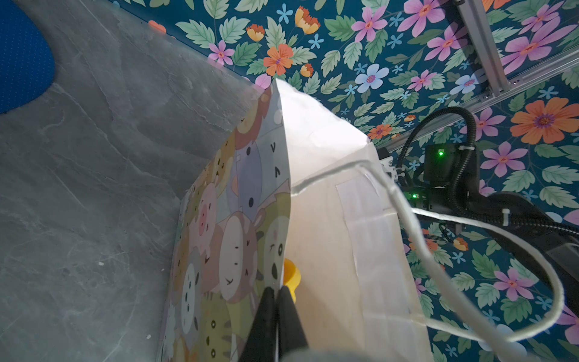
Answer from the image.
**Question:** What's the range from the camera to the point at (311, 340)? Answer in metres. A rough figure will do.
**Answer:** It's roughly 0.06 metres from the lens.

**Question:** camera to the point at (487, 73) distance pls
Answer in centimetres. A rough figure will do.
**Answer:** Close to 53 centimetres.

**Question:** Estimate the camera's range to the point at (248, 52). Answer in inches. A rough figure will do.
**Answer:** The depth is 19 inches.

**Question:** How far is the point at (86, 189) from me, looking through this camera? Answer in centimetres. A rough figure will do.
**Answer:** Depth: 26 centimetres.

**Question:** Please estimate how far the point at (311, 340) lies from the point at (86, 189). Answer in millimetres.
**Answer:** ~331 millimetres

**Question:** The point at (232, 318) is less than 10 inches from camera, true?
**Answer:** yep

